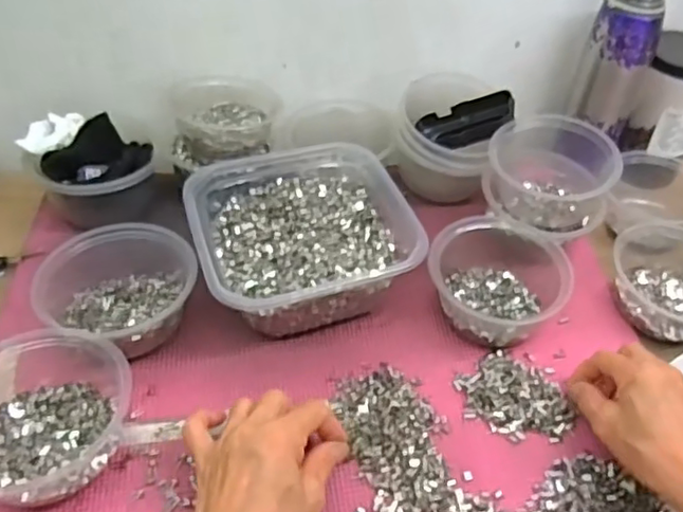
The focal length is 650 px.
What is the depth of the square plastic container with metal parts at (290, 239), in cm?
57.4
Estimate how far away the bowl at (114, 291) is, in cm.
51.1
